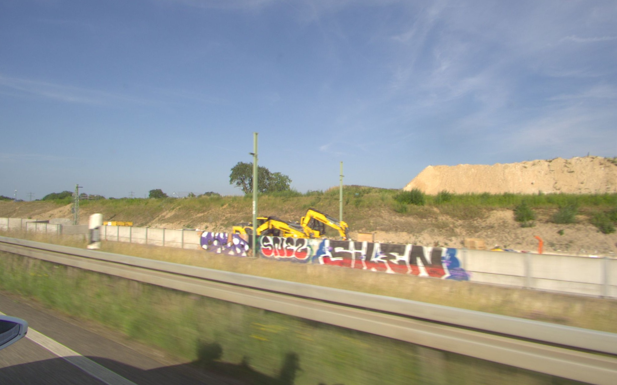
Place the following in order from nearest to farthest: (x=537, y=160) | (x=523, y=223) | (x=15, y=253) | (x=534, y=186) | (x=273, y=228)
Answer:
(x=15, y=253)
(x=273, y=228)
(x=523, y=223)
(x=534, y=186)
(x=537, y=160)

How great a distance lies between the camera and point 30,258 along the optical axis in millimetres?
6473

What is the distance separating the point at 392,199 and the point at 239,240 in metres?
31.4

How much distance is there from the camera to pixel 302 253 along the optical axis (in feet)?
64.0

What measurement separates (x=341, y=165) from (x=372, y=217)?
1325 centimetres

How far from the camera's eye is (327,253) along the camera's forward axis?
18.7 meters

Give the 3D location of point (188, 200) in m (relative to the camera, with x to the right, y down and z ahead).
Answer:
(-25.96, 1.65, 68.29)

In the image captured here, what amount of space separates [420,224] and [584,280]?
95.7ft

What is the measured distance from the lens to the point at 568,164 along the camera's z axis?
52.6 metres

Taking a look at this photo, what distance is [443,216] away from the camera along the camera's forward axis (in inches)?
1706

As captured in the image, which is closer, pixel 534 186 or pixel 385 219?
pixel 385 219

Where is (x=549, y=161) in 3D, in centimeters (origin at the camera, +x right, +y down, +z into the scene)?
(4249, -530, 5601)

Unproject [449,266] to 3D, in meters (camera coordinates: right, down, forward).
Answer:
(6.80, 3.43, 15.26)

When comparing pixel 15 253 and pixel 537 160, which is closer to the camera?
pixel 15 253

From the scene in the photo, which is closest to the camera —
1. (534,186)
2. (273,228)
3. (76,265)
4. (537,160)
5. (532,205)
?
(76,265)

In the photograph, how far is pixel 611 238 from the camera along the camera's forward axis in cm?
3203

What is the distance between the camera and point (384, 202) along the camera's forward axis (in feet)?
154

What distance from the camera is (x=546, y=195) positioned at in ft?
160

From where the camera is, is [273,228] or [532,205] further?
[532,205]

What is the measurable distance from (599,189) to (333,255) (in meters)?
49.8

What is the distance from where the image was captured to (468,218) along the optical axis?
136ft

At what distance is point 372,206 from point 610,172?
37157mm

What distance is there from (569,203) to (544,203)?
3470mm
